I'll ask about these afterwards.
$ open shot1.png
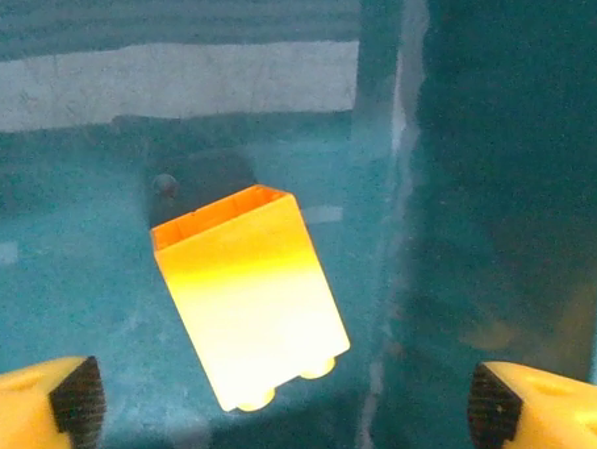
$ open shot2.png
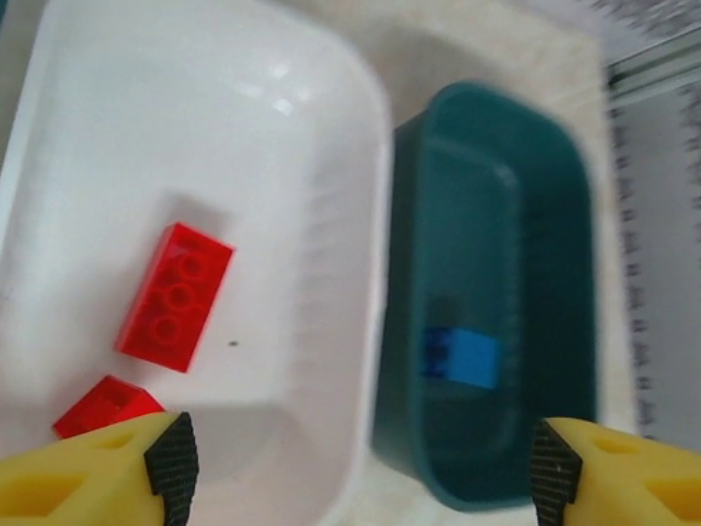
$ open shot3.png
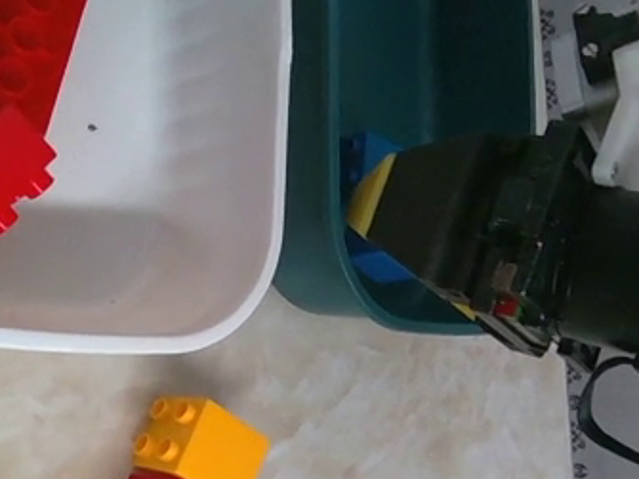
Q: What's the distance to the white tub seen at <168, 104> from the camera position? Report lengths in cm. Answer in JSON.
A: {"result_cm": 32.0}
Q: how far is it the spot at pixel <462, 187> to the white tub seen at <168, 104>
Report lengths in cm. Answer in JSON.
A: {"result_cm": 12.9}
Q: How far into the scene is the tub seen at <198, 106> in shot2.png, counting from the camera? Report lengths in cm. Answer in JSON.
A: {"result_cm": 29.9}
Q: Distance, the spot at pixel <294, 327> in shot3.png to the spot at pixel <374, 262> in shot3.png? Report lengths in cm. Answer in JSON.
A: {"result_cm": 5.1}
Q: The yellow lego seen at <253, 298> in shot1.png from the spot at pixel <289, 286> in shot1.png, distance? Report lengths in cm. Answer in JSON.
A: {"result_cm": 0.8}
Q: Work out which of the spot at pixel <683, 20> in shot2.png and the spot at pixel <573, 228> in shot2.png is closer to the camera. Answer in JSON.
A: {"result": "spot at pixel <573, 228> in shot2.png"}
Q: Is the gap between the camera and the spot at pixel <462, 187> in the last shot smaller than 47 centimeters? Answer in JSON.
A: {"result": true}
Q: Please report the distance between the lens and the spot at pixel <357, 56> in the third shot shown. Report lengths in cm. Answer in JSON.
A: {"result_cm": 42.2}
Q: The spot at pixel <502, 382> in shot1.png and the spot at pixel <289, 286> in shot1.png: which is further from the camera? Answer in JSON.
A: {"result": "spot at pixel <289, 286> in shot1.png"}
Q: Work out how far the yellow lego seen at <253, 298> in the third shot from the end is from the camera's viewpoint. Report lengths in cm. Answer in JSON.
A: {"result_cm": 11.0}
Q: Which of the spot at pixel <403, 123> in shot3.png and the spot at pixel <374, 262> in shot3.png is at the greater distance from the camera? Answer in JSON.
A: {"result": "spot at pixel <403, 123> in shot3.png"}
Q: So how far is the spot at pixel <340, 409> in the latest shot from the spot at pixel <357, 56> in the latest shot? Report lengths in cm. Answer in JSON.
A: {"result_cm": 19.1}
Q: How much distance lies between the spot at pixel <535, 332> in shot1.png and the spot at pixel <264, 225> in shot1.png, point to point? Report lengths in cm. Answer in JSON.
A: {"result_cm": 6.1}
